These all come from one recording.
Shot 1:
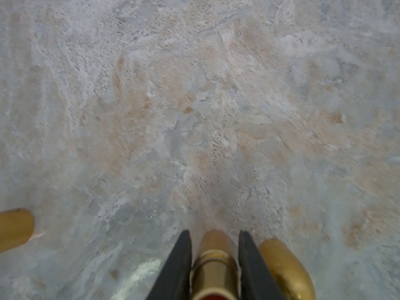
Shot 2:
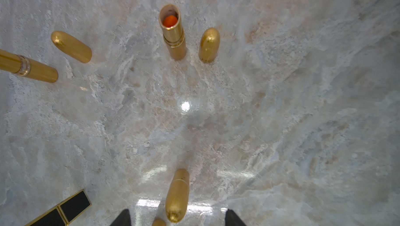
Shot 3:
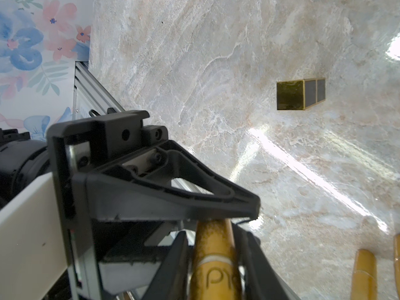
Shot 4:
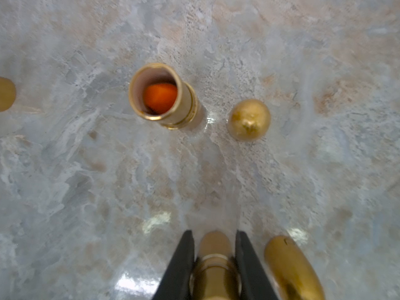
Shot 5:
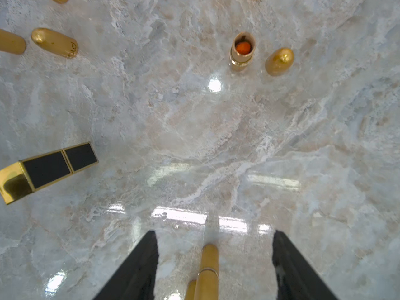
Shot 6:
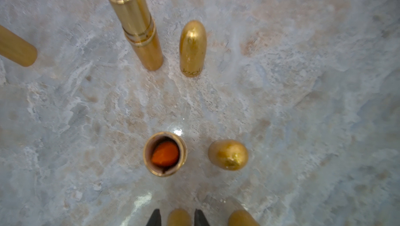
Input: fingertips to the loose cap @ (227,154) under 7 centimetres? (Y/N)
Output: Y
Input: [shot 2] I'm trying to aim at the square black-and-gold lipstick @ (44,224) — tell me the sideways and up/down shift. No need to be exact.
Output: 13 centimetres left; 5 centimetres down
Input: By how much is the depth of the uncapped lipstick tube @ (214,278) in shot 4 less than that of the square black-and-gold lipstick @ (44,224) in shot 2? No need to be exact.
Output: 7 centimetres
